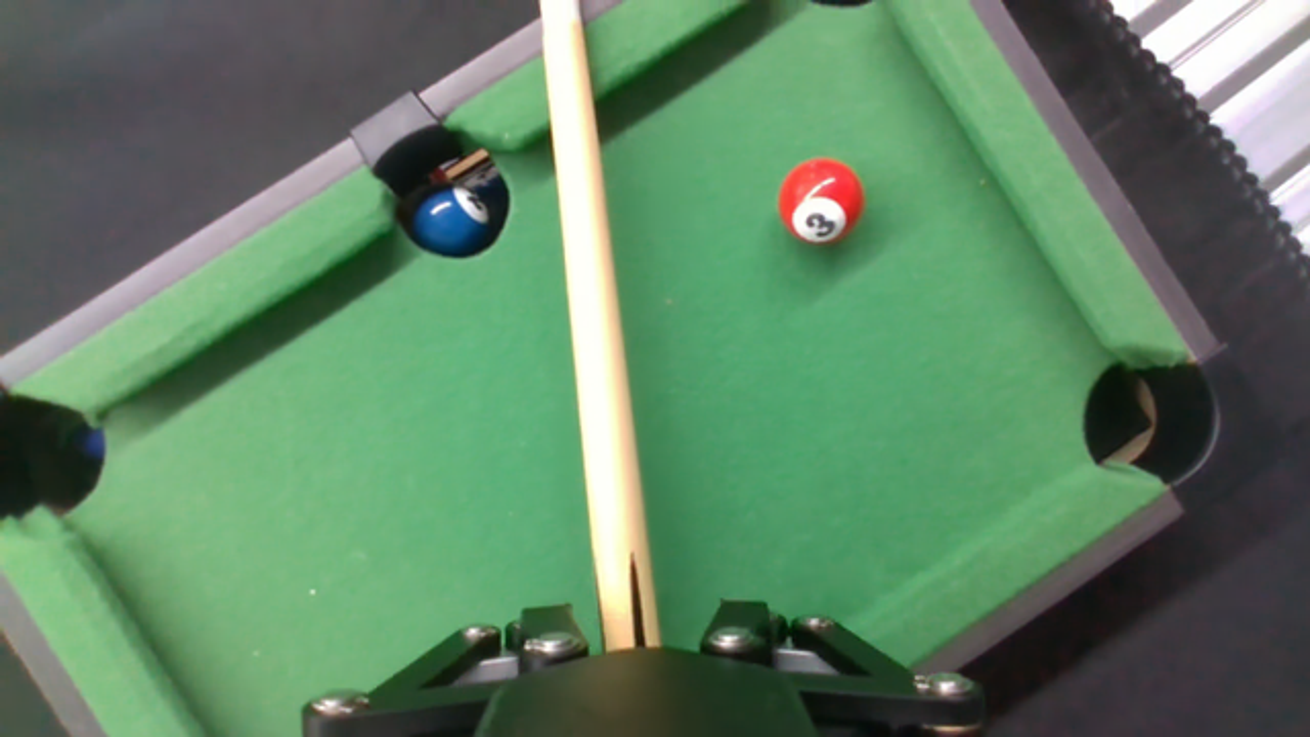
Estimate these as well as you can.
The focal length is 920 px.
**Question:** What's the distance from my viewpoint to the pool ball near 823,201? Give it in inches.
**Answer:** 10.5 inches

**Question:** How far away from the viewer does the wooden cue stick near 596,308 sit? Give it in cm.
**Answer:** 26.1 centimetres

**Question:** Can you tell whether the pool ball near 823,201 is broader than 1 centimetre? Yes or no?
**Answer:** yes

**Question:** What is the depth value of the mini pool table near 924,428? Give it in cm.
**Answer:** 29.0 centimetres

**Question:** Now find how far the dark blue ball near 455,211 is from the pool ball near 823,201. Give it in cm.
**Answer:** 11.3 centimetres

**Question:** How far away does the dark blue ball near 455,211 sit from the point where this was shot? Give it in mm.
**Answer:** 289 millimetres

